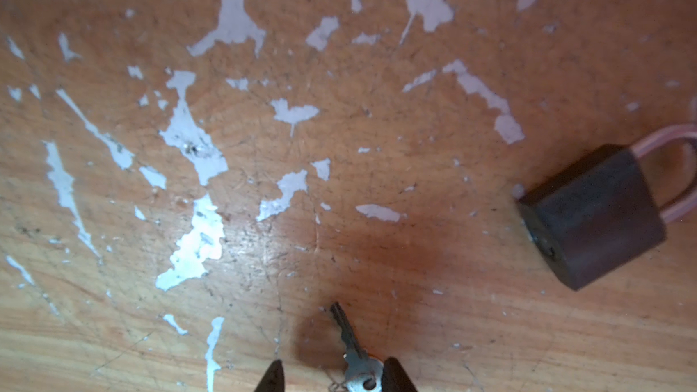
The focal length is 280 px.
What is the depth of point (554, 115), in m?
0.083
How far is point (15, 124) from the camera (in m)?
0.089
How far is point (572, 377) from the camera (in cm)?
10.6
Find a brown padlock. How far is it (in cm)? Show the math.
Pixel: (594, 221)
Edges: (603, 145), (653, 248)
Size in pixels = √((653 − 603)² + (248 − 145)²) = 114 px
Real size ≈ 3.2 cm
Distance from the camera = focal length × real size / size in pixels = 280 × 3.2 / 114 = 7.9 cm
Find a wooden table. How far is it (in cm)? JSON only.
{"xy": [78, 361], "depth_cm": 11.2}
